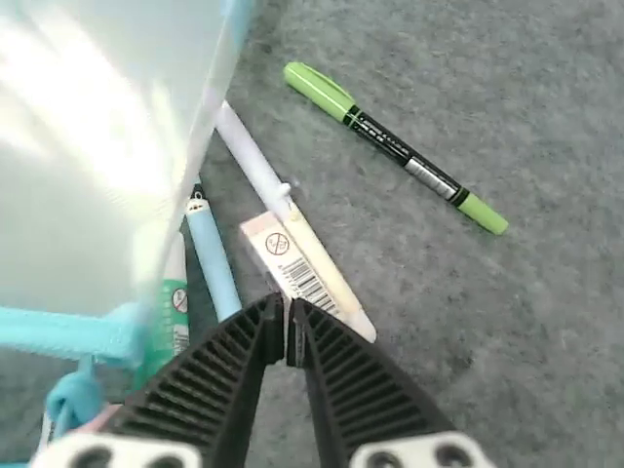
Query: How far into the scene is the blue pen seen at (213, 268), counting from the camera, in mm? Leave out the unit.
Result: 180
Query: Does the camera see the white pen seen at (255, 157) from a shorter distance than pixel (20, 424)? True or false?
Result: false
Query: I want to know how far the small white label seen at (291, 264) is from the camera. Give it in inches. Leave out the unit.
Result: 7.1
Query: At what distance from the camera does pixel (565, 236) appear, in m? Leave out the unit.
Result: 0.235
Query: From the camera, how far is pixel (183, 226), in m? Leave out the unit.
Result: 0.192
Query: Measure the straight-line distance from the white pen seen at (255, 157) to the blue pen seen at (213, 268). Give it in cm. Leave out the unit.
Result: 5.7
